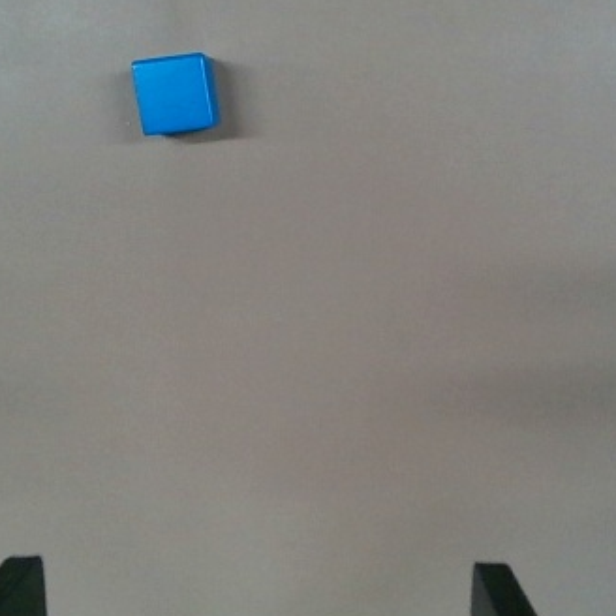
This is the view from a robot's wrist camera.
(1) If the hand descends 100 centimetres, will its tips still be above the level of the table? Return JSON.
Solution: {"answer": false}
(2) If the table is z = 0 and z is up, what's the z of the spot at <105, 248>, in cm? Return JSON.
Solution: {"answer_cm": 0.0}
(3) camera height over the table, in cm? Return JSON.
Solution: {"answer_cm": 56.2}
